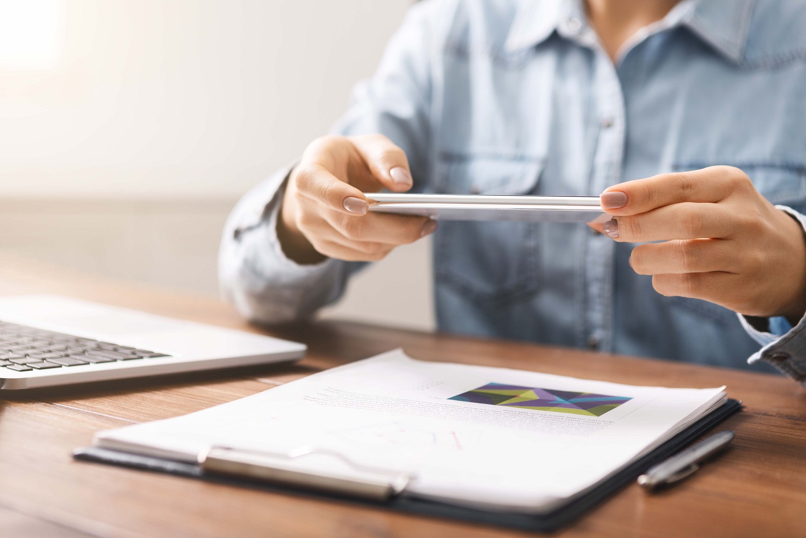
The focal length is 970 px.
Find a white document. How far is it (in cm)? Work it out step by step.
Location: (443, 427)
Endpoints: (99, 432), (718, 403)
Apparent size = √((718 − 99)² + (432 − 403)²) = 620 px
Actual size ≈ 32.3 cm
Depth = focal length × actual size / apparent size = 970 × 32.3 / 620 = 50.5 cm
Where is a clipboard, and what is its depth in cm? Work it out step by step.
Location: (391, 481)
Endpoints: (77, 457), (740, 409)
Apparent size = √((740 − 77)² + (457 − 409)²) = 665 px
Actual size ≈ 30.5 cm
Depth = focal length × actual size / apparent size = 970 × 30.5 / 665 = 44.5 cm
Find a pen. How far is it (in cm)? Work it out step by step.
Location: (684, 461)
Endpoints: (641, 486), (735, 432)
Apparent size = √((735 − 641)² + (486 − 432)²) = 108 px
Actual size ≈ 5.3 cm
Depth = focal length × actual size / apparent size = 970 × 5.3 / 108 = 47.6 cm
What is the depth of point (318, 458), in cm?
45.8
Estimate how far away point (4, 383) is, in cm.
56.6
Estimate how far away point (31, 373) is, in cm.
57.3
